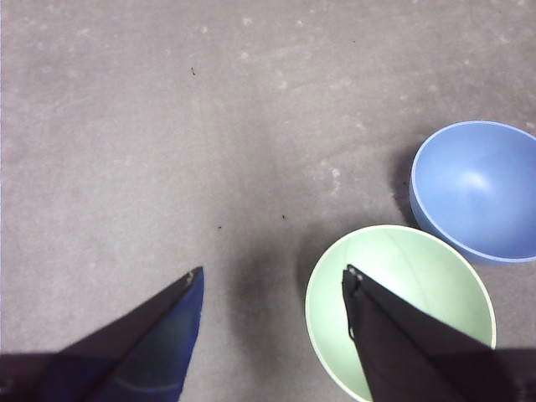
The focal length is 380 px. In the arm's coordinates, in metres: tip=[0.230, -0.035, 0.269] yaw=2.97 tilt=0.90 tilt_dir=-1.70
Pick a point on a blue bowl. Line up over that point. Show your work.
Blue bowl: at (473, 171)
Where the gripper would land: (292, 375)
Error right in the image ≈ 0.212 m
Error up in the image ≈ 0.205 m
Image right, in the arm's axes = (cos(yaw), sin(yaw)) = (cos(2.97), sin(2.97)) = (-0.985, 0.171)
Image up, in the arm's axes = (-sin(yaw), cos(yaw)) = (-0.171, -0.985)
Move = error right * image right + error up * image up = 0.212 * (-0.985, 0.171) + 0.205 * (-0.171, -0.985) = (-0.244, -0.166) m
Goal = tip + move = (0.230, -0.035) + (-0.244, -0.166) = (-0.014, -0.201) m
Length of the move = sqrt((-0.244)^2 + (-0.166)^2) = 0.295 m
Lined up before moving (within 0.02 m)? 0.295 >= 0.02, so no
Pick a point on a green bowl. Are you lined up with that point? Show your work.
Green bowl: at (404, 259)
Where the gripper would land: (292, 375)
Error right in the image ≈ 0.111 m
Error up in the image ≈ 0.093 m
Image right, in the arm's axes = (cos(yaw), sin(yaw)) = (cos(2.97), sin(2.97)) = (-0.985, 0.171)
Image up, in the arm's axes = (-sin(yaw), cos(yaw)) = (-0.171, -0.985)
Move = error right * image right + error up * image up = 0.111 * (-0.985, 0.171) + 0.093 * (-0.171, -0.985) = (-0.125, -0.073) m
Goal = tip + move = (0.230, -0.035) + (-0.125, -0.073) = (0.105, -0.108) m
Length of the move = sqrt((-0.125)^2 + (-0.073)^2) = 0.145 m
Lined up (within 0.02 m)? 0.145 >= 0.02, so no
